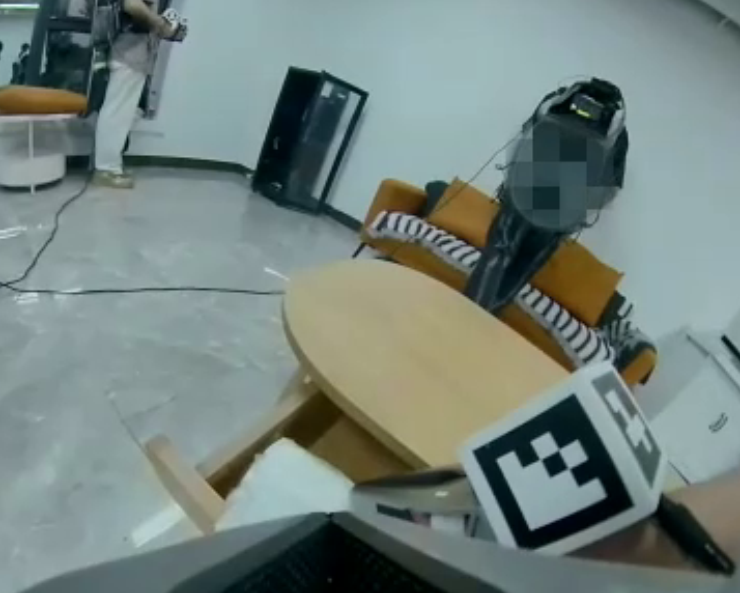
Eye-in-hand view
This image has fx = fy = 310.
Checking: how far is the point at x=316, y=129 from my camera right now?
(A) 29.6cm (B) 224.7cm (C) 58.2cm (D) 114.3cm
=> B
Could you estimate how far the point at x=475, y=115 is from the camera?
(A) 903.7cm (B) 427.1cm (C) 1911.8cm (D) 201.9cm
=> D
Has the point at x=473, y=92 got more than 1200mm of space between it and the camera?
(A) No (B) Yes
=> B
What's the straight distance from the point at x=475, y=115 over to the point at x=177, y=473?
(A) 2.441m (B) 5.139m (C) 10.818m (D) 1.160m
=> A
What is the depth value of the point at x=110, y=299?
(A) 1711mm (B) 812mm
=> B
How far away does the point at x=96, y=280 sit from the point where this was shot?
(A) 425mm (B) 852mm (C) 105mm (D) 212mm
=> B
